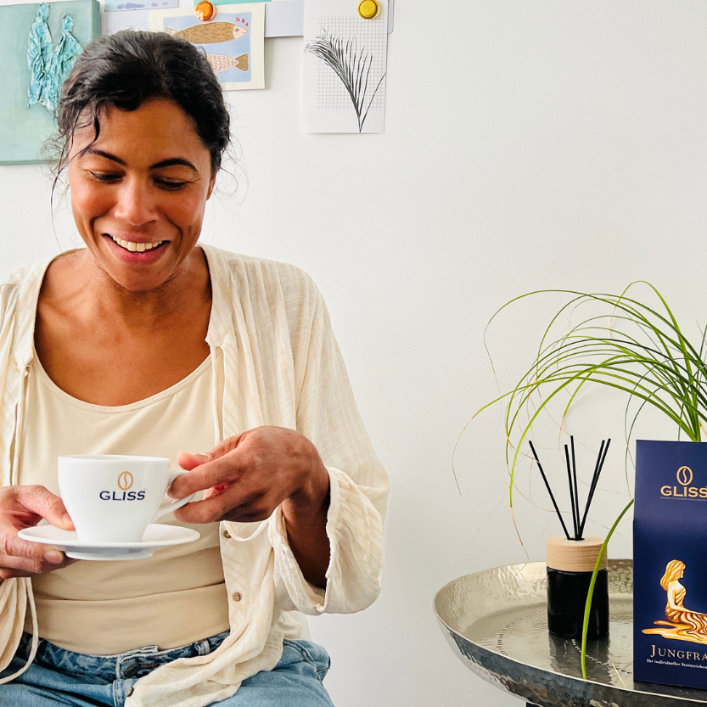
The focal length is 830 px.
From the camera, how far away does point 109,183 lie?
3.03 ft

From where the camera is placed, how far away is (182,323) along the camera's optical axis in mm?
1042

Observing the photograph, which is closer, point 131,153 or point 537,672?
point 537,672

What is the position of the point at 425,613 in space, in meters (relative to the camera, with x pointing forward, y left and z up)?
(1.33, -0.12, -0.42)

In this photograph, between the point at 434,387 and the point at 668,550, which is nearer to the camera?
the point at 668,550

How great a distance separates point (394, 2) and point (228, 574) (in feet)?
3.02

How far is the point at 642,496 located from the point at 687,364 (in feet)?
0.61

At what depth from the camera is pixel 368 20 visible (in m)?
1.33

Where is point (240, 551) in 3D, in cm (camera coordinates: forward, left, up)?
(94, 13, -23)

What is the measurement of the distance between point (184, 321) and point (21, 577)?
13.8 inches

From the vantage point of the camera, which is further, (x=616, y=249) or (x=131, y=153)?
(x=616, y=249)

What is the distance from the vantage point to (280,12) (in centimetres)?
137

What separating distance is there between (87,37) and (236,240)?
44 cm

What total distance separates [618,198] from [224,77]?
675 mm

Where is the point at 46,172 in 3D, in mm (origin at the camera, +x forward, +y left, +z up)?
(1501, 547, 322)

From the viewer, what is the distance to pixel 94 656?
918 millimetres

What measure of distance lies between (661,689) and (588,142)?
32.3 inches

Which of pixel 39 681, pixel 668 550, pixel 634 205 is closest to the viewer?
pixel 668 550

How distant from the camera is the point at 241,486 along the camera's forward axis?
0.73m

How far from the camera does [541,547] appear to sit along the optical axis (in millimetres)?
1286

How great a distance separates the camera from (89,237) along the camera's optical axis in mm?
948

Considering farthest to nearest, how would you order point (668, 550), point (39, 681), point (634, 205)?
point (634, 205)
point (39, 681)
point (668, 550)

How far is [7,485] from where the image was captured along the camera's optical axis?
0.94 metres
